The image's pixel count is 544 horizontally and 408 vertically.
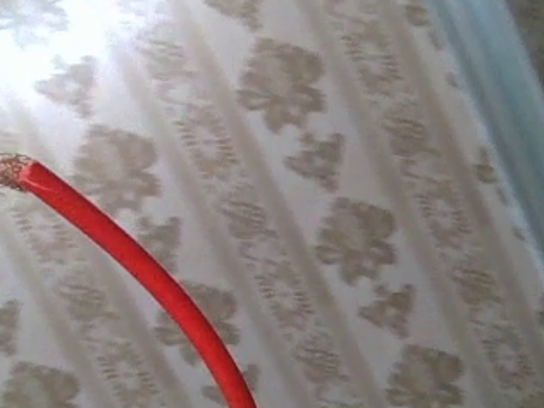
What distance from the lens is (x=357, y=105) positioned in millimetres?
521

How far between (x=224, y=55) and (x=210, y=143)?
0.066 meters

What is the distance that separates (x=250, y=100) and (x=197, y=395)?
23.6cm

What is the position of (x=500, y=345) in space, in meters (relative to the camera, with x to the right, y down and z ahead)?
(0.188, 0.117, 0.554)

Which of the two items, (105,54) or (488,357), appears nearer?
(105,54)

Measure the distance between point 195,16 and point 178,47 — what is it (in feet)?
0.085

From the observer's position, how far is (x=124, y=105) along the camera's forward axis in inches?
19.81

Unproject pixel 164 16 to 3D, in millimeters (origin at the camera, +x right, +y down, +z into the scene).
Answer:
(-80, -137, 500)

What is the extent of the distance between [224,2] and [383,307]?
0.870 ft

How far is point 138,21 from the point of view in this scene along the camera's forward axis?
1.633 feet

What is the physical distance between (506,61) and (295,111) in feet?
0.512

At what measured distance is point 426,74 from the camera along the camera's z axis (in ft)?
1.719

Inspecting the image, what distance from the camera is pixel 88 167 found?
1.658 ft

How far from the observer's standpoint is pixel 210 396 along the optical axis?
53.3cm

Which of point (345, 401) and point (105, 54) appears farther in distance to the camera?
point (345, 401)

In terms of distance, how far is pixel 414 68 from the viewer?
52.2cm

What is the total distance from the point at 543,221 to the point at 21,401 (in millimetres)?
432

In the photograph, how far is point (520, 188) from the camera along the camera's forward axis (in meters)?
0.528

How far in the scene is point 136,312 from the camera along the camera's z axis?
0.520 m

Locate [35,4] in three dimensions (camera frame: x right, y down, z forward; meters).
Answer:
(-0.172, -0.144, 0.489)
